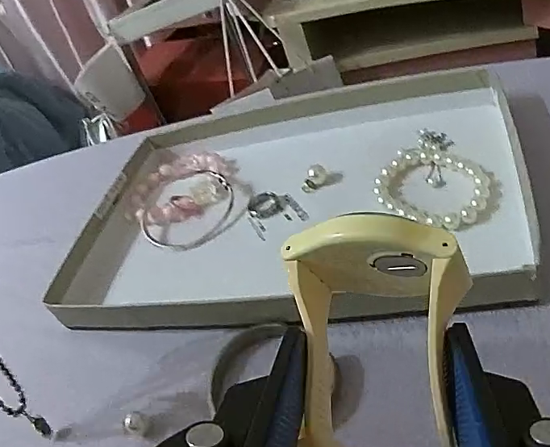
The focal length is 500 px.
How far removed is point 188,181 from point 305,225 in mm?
129

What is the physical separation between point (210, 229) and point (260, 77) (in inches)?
18.86

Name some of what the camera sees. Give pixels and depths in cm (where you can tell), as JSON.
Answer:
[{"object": "silver bangle", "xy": [192, 227]}, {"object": "shallow white tray", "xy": [257, 269], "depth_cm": 29.3}, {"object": "small pearl", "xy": [130, 423], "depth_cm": 23.5}, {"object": "grey ring", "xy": [236, 353]}, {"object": "pearl bracelet", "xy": [439, 192]}, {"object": "pink bead bracelet", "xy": [181, 176]}]

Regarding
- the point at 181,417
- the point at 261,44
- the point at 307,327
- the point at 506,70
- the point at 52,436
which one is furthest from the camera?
the point at 261,44

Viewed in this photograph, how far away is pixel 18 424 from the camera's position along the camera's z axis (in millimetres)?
273

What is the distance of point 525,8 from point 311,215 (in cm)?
55.5

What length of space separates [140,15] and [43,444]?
2.076ft

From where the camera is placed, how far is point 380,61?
0.72 m

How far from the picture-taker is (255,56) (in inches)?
29.23

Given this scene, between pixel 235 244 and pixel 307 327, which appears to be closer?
pixel 307 327

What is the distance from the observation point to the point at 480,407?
0.267 ft

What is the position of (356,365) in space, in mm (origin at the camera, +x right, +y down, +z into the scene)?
(36, 65, 220)

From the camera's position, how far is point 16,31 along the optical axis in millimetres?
1166

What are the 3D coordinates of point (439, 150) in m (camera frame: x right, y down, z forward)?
(0.106, -0.048, 0.309)

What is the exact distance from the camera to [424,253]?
0.372ft

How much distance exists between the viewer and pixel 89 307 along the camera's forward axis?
0.29 metres

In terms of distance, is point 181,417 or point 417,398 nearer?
point 417,398

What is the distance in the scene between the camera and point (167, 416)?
0.24 meters
